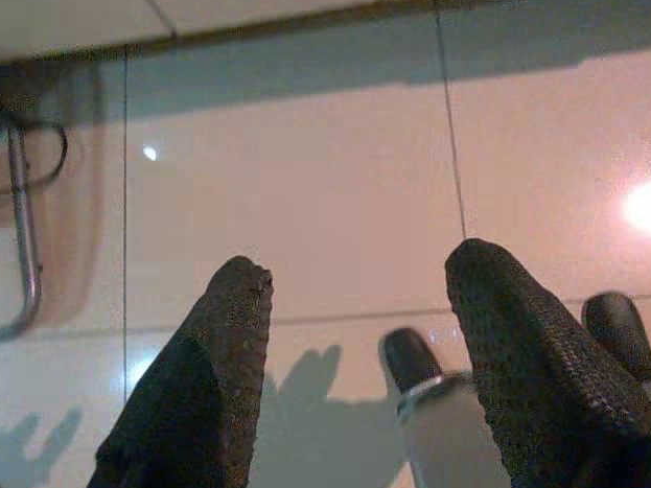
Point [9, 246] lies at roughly 76.9 cm from the camera.
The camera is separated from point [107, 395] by 70.9 cm.
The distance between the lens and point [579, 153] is 64.6 cm.
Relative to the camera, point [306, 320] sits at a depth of 68.0 cm.
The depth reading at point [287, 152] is 72.7 cm.
